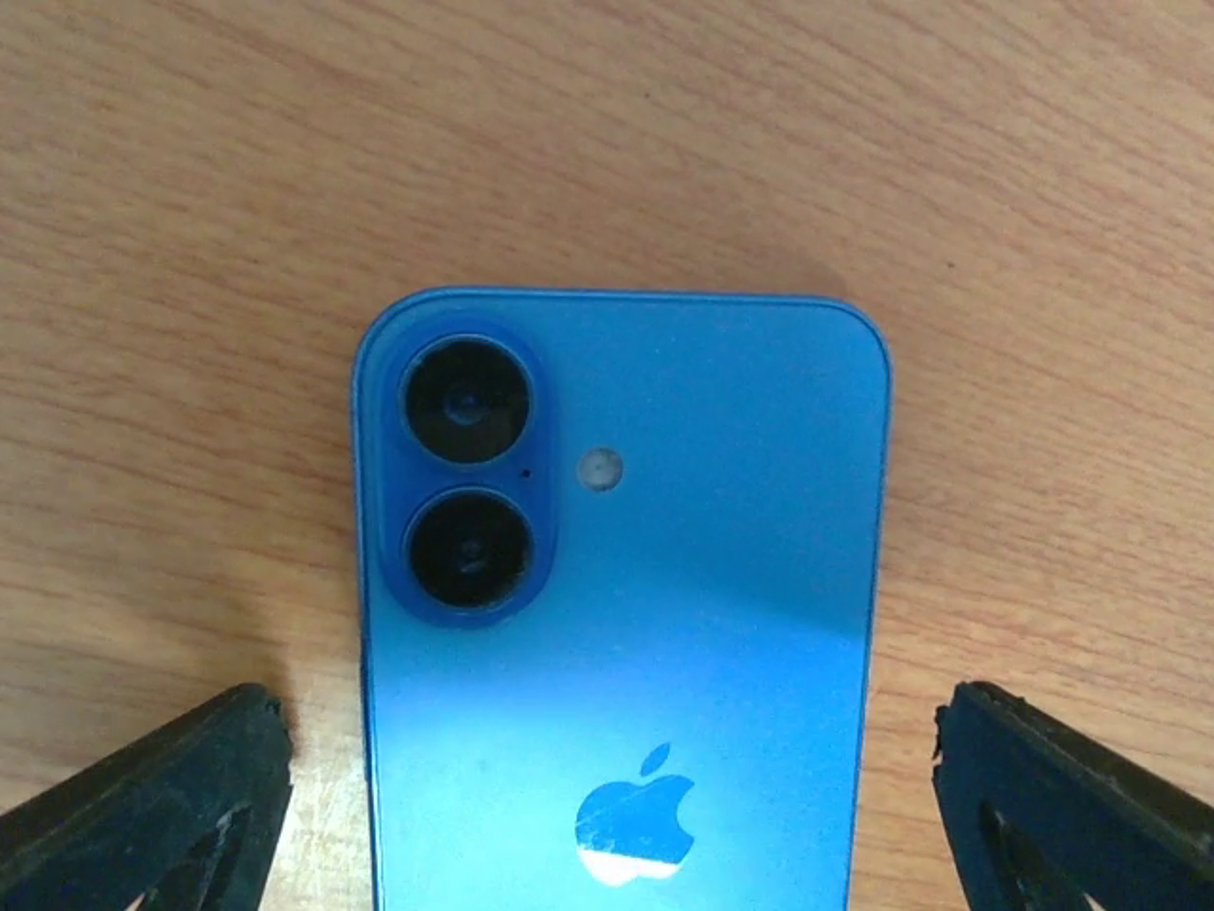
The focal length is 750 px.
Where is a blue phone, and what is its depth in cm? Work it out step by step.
Pixel: (628, 625)
Endpoints: (363, 599), (875, 599)
Span in pixels = 875 − 363 = 512 px
True span ≈ 7.0 cm
Depth = focal length × true span ÷ span in pixels = 750 × 7.0 ÷ 512 = 10.3 cm
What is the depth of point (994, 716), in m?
0.081
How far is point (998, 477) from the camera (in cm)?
11.6
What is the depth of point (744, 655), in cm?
10.3
